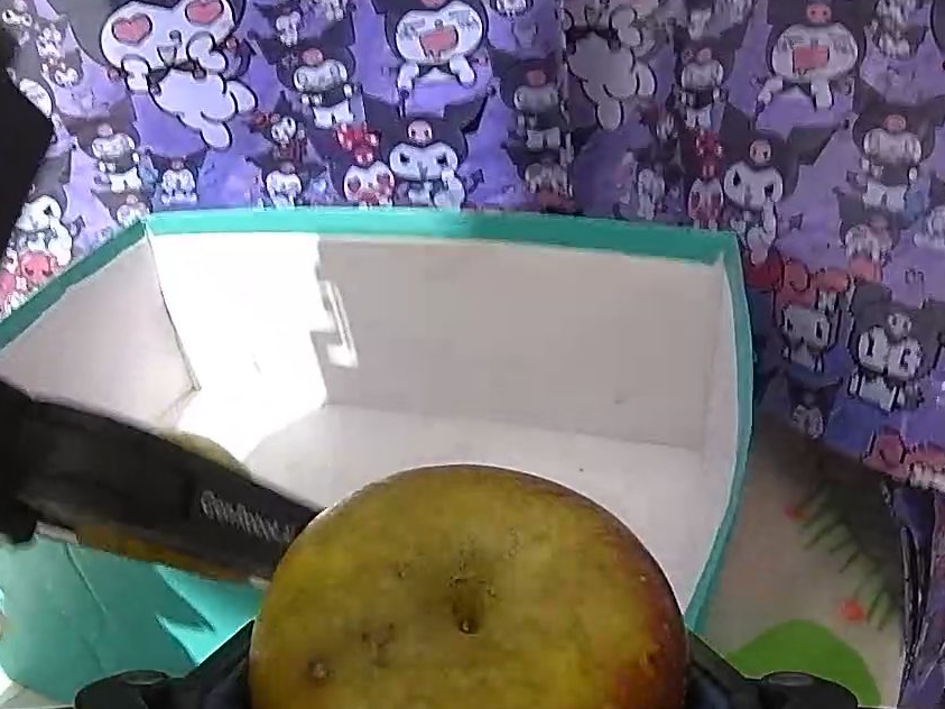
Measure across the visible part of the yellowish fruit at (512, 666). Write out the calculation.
True size ≈ 6.0 cm
Edges: (250, 666), (685, 666)
Size in pixels = 685 - 250 = 435 px
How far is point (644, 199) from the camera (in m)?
0.38
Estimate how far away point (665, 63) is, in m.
0.36
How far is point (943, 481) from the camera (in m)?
0.26
